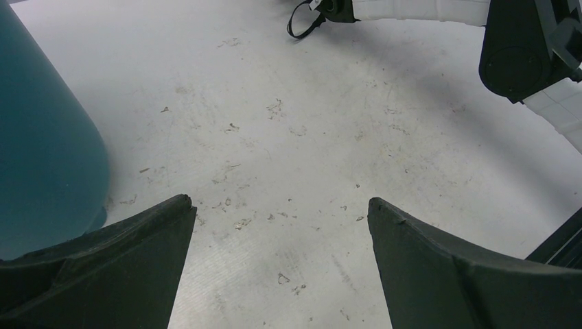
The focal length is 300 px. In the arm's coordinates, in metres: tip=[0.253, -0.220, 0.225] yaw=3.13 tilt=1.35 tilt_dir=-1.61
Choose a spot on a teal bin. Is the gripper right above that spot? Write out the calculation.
Teal bin: pixel (53, 155)
Where the gripper would land: (258, 265)
Error right in the image ≈ -0.167 m
Error up in the image ≈ 0.056 m
Image right, in the arm's axes = (cos(yaw), sin(yaw)) = (cos(3.13), sin(3.13)) = (-1.000, 0.012)
Image up, in the arm's axes = (-sin(yaw), cos(yaw)) = (-0.012, -1.000)
Move = error right × image right + error up × image up = -0.167 × (-1.000, 0.012) + 0.056 × (-0.012, -1.000) = (0.166, -0.058) m
Target = tip + move = (0.253, -0.220) + (0.166, -0.058) = (0.419, -0.278) m
Distance to move = √(0.166² + (-0.058)²) = 0.176 m
Lined up (within 0.02 m)? 0.176 ≥ 0.02, so no
